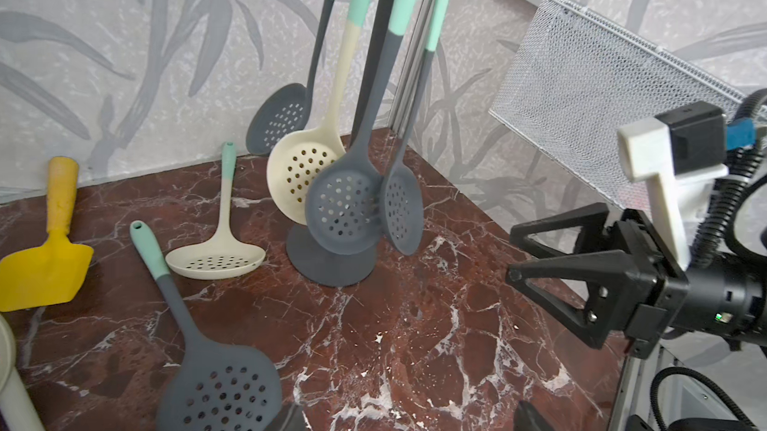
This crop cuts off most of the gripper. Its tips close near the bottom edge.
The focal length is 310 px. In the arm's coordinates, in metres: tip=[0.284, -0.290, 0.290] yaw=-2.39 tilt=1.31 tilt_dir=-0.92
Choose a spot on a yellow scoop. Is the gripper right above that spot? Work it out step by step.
Yellow scoop: at (46, 276)
Spot straight below the gripper: below the image
Offset right in the image ≈ -0.305 m
Offset up in the image ≈ 0.177 m
Image right, in the arm's axes = (cos(yaw), sin(yaw)) = (cos(-2.39), sin(-2.39)) = (-0.731, -0.683)
Image up, in the arm's axes = (-sin(yaw), cos(yaw)) = (0.683, -0.731)
Move = offset right · image right + offset up · image up = -0.305 · (-0.731, -0.683) + 0.177 · (0.683, -0.731) = (0.344, 0.079) m
New position = tip + move = (0.284, -0.290) + (0.344, 0.079) = (0.628, -0.211) m
Distance to move = √(0.344² + 0.079²) = 0.353 m
Lined up (within 0.02 m)? 0.353 ≥ 0.02, so no
